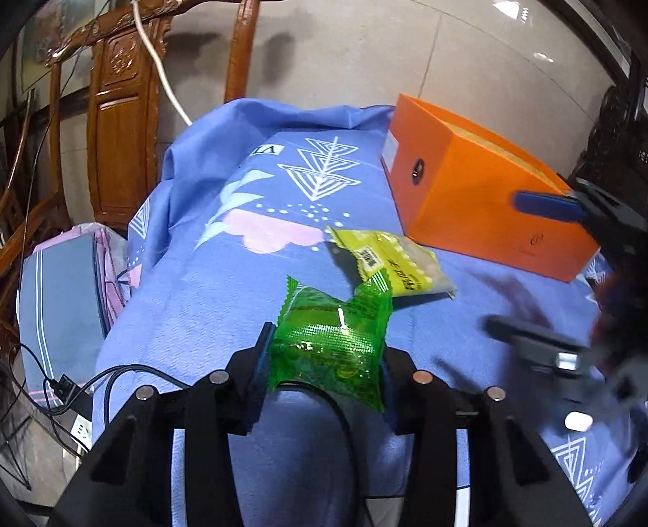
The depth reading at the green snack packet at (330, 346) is 4 inches.
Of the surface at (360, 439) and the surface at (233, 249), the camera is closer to the surface at (360, 439).
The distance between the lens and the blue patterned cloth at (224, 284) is 7 inches.
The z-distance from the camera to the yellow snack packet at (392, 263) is 7 inches.
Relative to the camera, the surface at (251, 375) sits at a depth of 3 inches.
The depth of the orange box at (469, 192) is 8 inches.
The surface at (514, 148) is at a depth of 13 inches.
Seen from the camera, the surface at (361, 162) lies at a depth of 14 inches.
